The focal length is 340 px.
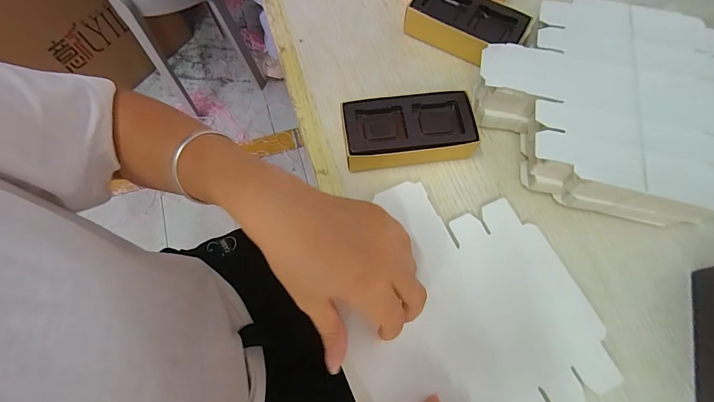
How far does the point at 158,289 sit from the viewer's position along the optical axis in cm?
24.6

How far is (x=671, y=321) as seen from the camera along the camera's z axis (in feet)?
0.88

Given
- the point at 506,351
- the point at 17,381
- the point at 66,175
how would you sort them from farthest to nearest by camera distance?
the point at 506,351 > the point at 66,175 > the point at 17,381

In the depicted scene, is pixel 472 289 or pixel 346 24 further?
pixel 346 24

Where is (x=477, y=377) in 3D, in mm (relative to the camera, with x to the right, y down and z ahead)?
(90, 131, 251)

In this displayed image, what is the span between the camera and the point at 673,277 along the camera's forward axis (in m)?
0.28

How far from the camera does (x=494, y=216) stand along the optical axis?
290 millimetres

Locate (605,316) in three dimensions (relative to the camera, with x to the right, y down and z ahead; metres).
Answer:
(0.199, 0.092, 0.270)

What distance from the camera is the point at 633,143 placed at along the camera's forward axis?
26.8cm

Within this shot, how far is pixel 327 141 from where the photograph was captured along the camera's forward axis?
32.1 cm

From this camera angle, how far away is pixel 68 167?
230mm

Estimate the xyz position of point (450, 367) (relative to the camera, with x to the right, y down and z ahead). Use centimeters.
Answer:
(7.0, 12.4, 25.3)

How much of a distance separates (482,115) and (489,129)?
0.02 m

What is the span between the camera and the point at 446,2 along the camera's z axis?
1.152 ft

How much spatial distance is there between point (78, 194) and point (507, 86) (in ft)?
1.12

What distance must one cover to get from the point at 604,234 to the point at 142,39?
1.06m

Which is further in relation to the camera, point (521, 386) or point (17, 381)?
point (521, 386)

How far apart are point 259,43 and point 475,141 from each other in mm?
1223

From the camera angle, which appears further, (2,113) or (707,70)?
(707,70)

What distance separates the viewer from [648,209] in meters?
0.27

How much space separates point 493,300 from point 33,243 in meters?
0.30

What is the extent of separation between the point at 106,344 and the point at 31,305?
4.5 cm

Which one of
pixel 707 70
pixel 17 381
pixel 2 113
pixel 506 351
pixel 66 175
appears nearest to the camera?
pixel 17 381
